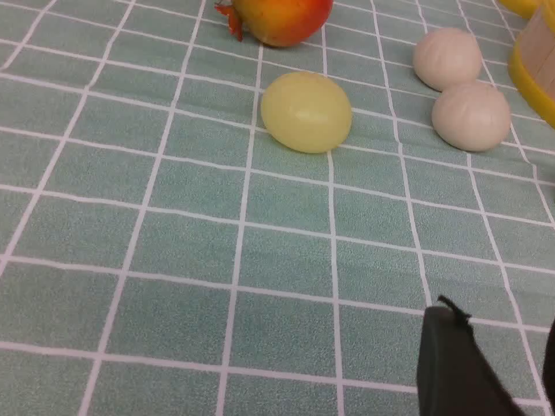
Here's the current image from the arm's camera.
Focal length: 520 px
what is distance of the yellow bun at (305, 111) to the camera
Roughly 28.7 centimeters from the viewpoint.
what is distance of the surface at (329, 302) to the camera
Roughly 24.2 centimeters from the viewpoint.
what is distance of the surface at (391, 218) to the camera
Roughly 29.0 centimeters from the viewpoint.
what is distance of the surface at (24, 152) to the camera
Roughly 26.6 centimeters from the viewpoint.
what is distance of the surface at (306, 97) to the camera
Roughly 29.0 centimeters from the viewpoint.
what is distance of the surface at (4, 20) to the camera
Roughly 33.8 centimeters from the viewpoint.
